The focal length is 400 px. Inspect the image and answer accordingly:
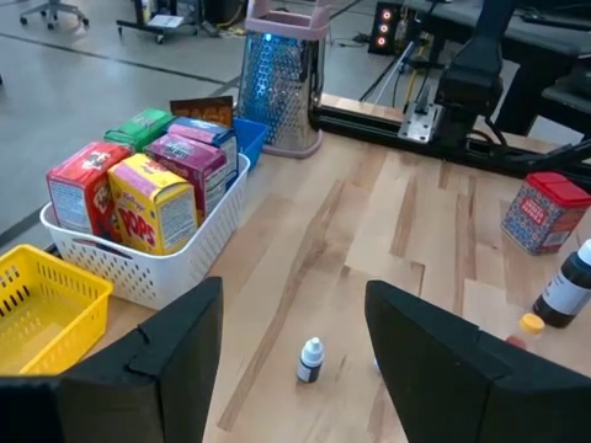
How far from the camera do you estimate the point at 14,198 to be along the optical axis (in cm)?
177.2

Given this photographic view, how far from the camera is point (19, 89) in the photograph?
269.6 centimetres

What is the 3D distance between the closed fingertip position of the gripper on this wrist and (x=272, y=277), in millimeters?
327

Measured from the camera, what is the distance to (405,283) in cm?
45.2

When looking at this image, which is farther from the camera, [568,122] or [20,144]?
[20,144]

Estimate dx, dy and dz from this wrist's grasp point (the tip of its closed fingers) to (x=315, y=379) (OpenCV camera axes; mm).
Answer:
(17, 115, 233)

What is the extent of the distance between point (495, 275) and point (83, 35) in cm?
444.1

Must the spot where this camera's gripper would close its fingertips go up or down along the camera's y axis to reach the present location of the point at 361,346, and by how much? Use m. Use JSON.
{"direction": "down", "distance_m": 0.097}

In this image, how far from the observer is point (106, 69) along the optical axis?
3.130 meters

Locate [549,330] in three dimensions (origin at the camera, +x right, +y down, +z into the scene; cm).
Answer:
(25.6, 11.0, 42.4)

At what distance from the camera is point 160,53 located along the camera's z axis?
3543mm

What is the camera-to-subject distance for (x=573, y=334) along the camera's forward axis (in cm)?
42.5

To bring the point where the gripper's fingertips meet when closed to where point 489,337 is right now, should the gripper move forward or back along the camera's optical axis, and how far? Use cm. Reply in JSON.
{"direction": "back", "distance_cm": 3.5}

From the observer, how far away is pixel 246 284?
0.421 meters

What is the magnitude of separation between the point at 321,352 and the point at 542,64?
823mm

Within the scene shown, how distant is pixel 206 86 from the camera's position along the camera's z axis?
3.056m

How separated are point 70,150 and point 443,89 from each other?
2142mm

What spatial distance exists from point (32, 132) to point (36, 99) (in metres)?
0.498

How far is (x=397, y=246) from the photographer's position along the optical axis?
0.501 meters

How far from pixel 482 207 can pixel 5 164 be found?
230.0cm

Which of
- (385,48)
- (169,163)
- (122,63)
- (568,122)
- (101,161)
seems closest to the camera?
(101,161)

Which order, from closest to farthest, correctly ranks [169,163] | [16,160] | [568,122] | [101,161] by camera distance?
[101,161] → [169,163] → [568,122] → [16,160]

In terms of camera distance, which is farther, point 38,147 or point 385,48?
point 385,48

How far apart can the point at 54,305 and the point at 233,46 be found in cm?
400.8

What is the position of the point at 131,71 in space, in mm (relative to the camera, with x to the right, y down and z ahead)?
(-1339, -1219, 3140)

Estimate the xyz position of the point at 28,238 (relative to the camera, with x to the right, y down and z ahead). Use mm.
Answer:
(-1133, 70, 1591)
